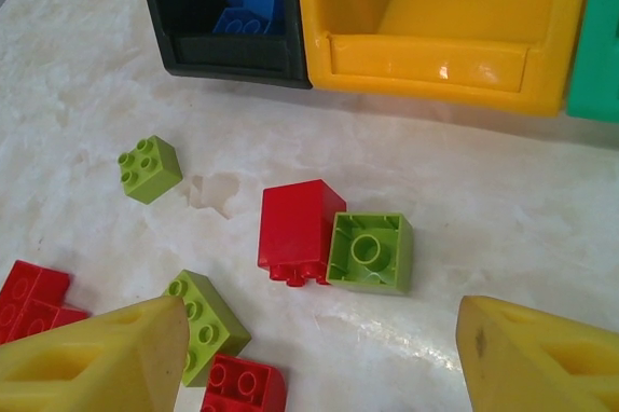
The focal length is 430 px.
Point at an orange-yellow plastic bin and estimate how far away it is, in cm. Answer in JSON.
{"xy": [428, 60], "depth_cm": 19.0}
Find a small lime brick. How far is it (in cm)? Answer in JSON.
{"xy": [148, 167], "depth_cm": 26.4}
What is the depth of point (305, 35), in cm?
21.5
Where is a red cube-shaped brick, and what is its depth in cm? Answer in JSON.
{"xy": [299, 229], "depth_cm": 19.1}
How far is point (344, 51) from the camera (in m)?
0.210
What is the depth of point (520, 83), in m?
0.171
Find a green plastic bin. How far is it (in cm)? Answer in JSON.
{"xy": [616, 57], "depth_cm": 14.7}
